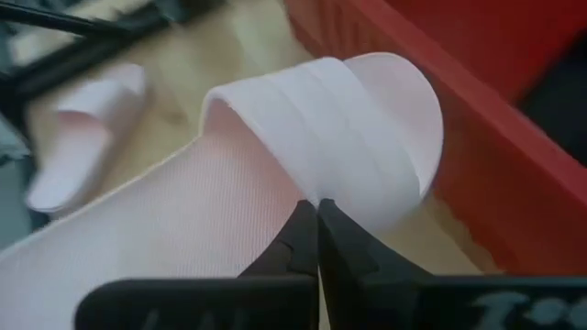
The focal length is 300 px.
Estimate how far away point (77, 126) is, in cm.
45.2
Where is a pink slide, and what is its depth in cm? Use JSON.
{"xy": [98, 111], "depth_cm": 43.1}
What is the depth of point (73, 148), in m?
0.441
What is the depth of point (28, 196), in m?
0.413
